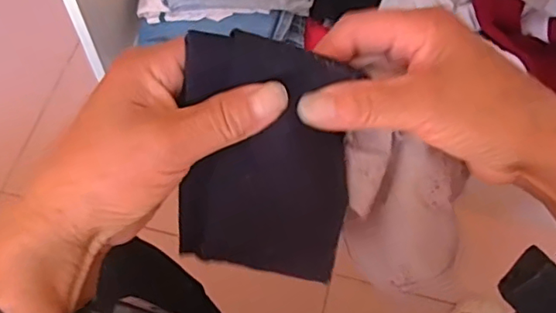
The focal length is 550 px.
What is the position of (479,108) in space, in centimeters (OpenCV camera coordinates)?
(8.8, -2.1, 23.9)

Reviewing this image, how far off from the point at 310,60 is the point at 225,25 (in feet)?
1.969

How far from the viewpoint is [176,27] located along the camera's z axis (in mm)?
831

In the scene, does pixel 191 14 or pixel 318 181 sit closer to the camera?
pixel 318 181

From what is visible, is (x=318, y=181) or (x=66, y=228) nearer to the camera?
(x=66, y=228)

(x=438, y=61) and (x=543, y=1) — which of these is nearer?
(x=438, y=61)

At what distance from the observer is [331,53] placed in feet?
0.875

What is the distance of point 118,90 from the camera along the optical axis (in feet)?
0.780

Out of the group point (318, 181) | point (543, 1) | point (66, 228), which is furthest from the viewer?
point (543, 1)

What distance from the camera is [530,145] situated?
24.2cm

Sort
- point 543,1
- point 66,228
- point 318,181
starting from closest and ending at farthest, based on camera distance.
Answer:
point 66,228 → point 318,181 → point 543,1

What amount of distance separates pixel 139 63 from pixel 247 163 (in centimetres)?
6.7

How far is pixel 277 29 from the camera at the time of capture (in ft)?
2.686

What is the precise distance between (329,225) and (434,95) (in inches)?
3.10

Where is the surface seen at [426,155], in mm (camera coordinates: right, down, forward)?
(72, -1, 268)

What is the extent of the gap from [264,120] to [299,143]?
0.068 ft

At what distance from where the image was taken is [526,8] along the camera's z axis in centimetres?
84.5

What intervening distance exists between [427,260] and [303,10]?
584mm

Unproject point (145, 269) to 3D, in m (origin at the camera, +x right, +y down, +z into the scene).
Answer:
(-0.118, 0.100, 0.489)

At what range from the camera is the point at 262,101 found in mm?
245

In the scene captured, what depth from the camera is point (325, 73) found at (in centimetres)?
25.3

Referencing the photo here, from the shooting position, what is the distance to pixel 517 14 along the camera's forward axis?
2.845 feet
